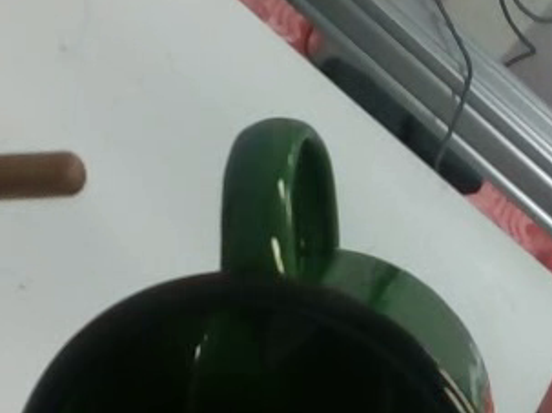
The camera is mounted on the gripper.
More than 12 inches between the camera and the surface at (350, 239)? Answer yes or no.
Yes.
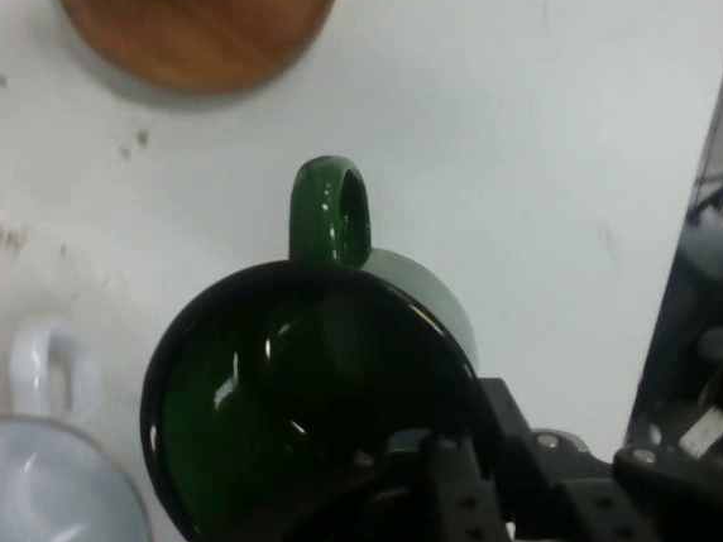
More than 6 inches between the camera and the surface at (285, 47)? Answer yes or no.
Yes.
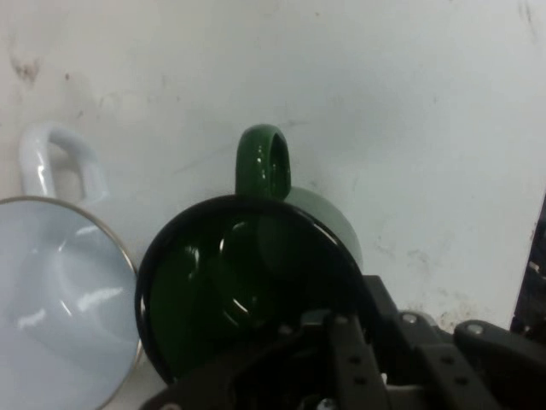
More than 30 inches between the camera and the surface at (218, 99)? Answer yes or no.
No.
